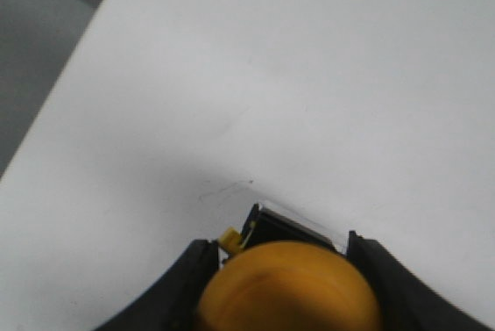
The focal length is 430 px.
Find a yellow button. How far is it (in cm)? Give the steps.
Location: (288, 323)
Opposite edges: (197, 320), (379, 320)
Apparent size = 379 − 197 = 182 px
True size ≈ 3.6 cm
Distance from the camera = focal length × true size / apparent size = 430 × 3.6 / 182 = 8.5 cm
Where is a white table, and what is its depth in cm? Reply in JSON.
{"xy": [350, 101], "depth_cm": 19.4}
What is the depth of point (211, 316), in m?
0.087
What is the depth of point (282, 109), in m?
0.189
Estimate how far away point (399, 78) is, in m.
0.197
